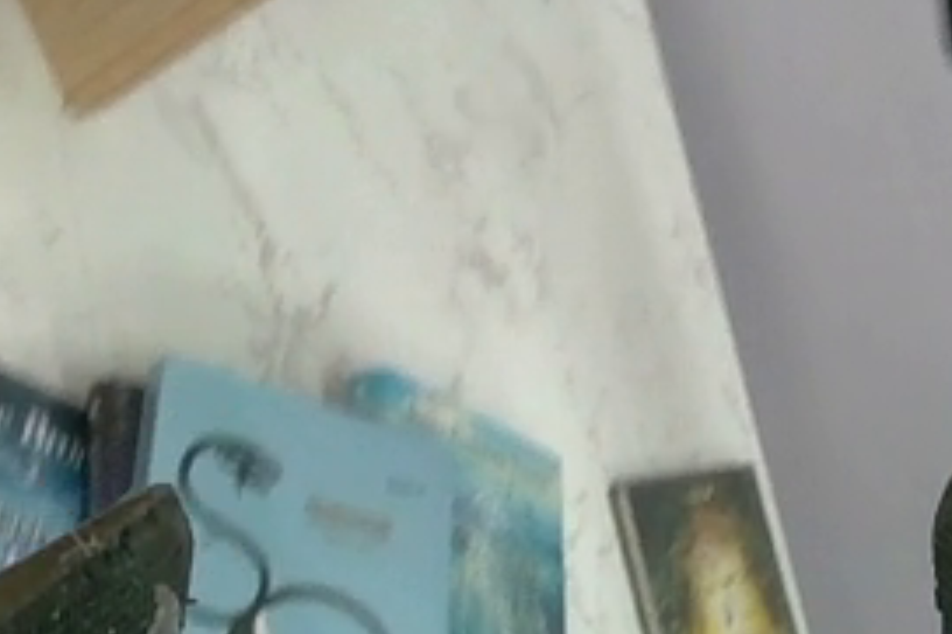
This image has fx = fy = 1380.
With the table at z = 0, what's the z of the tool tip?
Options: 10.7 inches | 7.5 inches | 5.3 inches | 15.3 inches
15.3 inches
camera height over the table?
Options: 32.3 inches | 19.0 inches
19.0 inches
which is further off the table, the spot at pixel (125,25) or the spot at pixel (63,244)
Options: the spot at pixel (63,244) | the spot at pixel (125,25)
the spot at pixel (125,25)
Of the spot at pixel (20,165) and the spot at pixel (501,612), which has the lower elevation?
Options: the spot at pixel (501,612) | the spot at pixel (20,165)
the spot at pixel (20,165)
